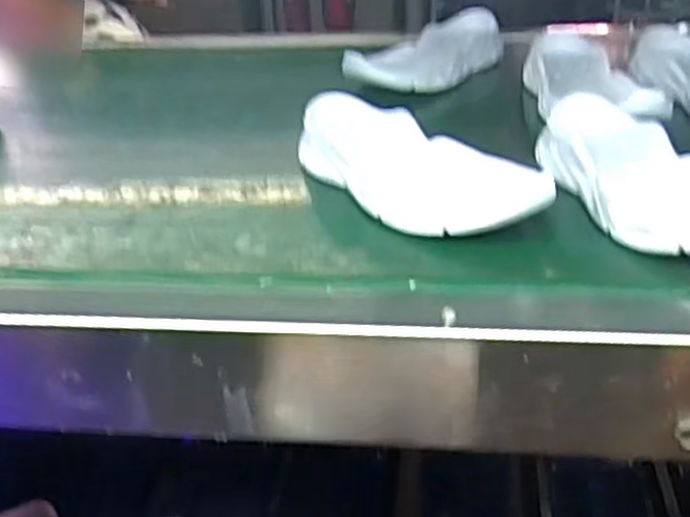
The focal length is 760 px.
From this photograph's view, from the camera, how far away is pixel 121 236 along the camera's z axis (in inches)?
20.18

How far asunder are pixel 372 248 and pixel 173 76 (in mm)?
469

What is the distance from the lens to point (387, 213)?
20.05 inches

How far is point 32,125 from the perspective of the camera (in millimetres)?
749

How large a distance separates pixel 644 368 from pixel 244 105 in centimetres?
51.9

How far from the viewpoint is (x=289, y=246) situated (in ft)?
1.581

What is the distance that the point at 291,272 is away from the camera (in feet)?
1.486

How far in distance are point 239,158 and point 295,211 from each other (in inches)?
7.20

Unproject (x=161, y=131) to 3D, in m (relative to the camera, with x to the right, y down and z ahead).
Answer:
(-0.178, -0.123, 0.746)

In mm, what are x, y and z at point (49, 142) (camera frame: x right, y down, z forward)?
(-275, -108, 717)

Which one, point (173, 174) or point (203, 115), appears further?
point (203, 115)

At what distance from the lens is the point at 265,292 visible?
441 mm

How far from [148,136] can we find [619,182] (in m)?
0.448

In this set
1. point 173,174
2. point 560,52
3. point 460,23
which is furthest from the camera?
point 460,23

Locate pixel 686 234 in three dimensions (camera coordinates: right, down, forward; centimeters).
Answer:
(19.4, -1.4, 43.1)

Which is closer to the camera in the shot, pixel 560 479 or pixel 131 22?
pixel 560 479

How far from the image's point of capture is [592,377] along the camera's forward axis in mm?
392

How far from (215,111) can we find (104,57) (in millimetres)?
233

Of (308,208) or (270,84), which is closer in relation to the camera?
(308,208)

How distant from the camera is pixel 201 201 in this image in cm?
57.0

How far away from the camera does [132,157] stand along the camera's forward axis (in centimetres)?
70.4

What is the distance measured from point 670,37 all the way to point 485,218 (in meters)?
0.390

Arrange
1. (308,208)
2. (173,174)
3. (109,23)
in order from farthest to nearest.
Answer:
(109,23)
(173,174)
(308,208)
